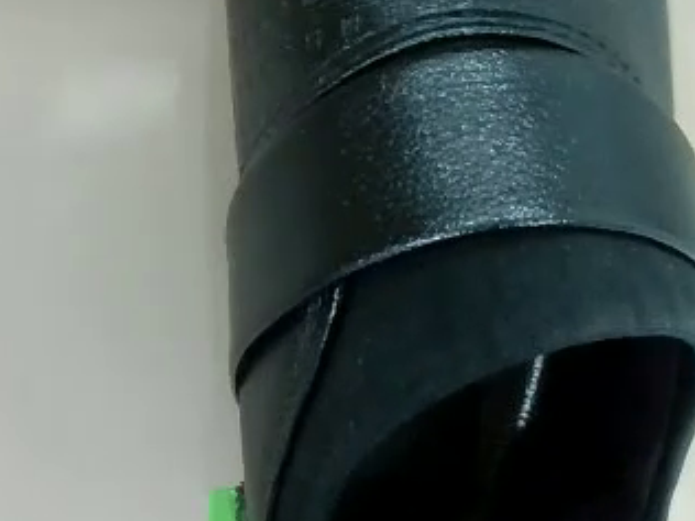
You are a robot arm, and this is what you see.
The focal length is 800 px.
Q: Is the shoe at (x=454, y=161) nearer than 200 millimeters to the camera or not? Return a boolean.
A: True
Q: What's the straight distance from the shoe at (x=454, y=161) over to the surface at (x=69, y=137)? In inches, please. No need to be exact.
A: 4 inches.
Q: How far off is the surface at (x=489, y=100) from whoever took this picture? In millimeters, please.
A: 88 millimeters.
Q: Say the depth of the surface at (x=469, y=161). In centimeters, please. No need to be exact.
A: 9 centimeters.
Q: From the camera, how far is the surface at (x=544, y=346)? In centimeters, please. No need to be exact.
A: 8 centimeters.
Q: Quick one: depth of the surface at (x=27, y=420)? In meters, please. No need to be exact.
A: 0.17 meters.
